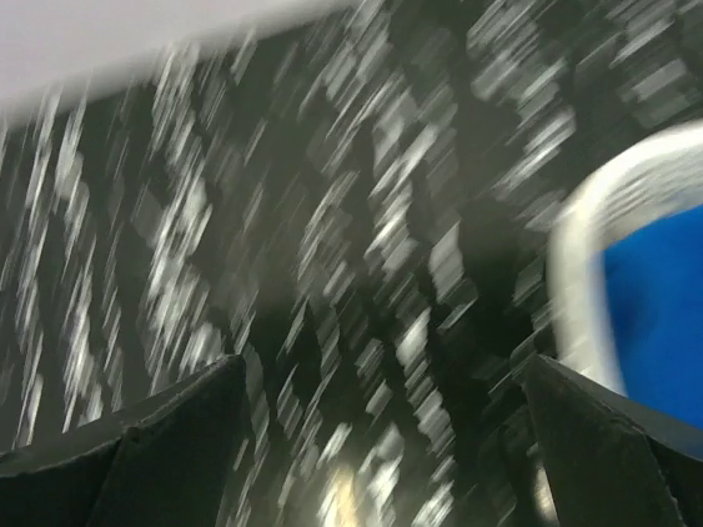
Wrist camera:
> How far left/right must the TCP travel to sit in line with the blue towel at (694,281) (centimeters)?
right 16.6 centimeters
> Report fingertip-to-white basket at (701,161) range. Use centimeters.
23.9 centimeters
> Given the gripper's current pointing direction, how far ahead of the fingertips is the blue towel (centimeters)?
9.7 centimeters
